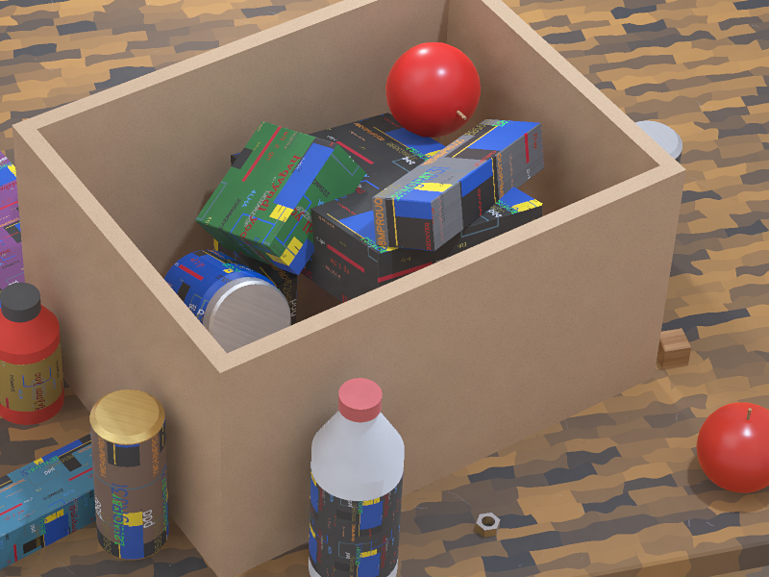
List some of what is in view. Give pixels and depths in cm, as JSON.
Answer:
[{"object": "bottle", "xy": [29, 357], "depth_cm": 196.6}]

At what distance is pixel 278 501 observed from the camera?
1.889 meters

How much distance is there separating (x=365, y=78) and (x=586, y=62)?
324mm

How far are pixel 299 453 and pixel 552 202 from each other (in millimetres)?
348

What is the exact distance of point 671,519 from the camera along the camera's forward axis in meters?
1.971

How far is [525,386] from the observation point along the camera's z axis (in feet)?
6.499

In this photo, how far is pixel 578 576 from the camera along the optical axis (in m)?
1.928

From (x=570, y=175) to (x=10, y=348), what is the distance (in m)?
0.456

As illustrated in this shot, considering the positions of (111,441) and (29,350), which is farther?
(29,350)

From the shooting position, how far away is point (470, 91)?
6.701 ft

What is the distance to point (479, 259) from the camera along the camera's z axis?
6.065ft

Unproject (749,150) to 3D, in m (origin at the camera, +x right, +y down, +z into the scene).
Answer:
(0.319, -0.121, 2.282)

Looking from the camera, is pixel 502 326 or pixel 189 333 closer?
pixel 189 333

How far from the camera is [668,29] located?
2.400 meters

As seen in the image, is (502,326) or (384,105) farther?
(384,105)

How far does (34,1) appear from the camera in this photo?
239.6cm

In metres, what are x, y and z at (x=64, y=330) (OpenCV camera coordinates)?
(-0.246, 0.032, 2.006)

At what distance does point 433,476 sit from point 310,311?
204mm
